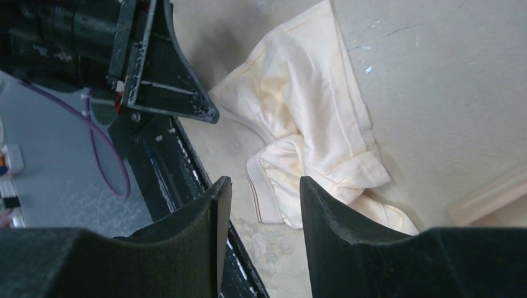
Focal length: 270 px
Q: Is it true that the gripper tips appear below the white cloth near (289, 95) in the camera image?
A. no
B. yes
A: B
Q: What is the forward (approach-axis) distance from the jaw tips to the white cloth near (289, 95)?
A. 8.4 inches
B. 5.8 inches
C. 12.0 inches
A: B
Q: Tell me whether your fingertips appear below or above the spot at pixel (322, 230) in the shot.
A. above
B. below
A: A
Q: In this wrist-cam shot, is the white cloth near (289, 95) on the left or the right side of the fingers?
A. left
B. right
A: B
